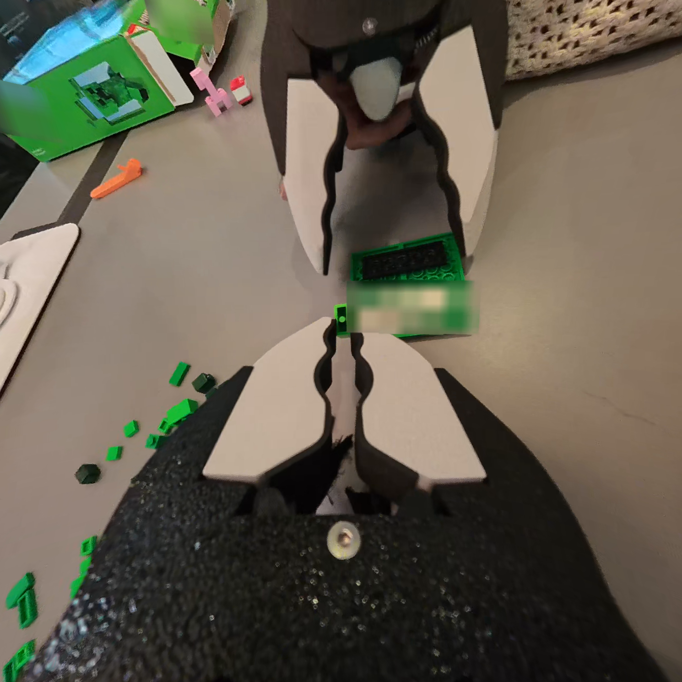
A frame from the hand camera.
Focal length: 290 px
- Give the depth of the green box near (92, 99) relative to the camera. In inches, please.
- Approximately 14.1 inches
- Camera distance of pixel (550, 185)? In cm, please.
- Approximately 17.0 centimetres
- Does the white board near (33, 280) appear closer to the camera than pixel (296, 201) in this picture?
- No
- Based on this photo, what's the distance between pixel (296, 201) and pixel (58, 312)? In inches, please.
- Approximately 11.0 inches
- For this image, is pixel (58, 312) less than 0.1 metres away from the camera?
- No
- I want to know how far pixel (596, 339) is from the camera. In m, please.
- Approximately 0.132 metres
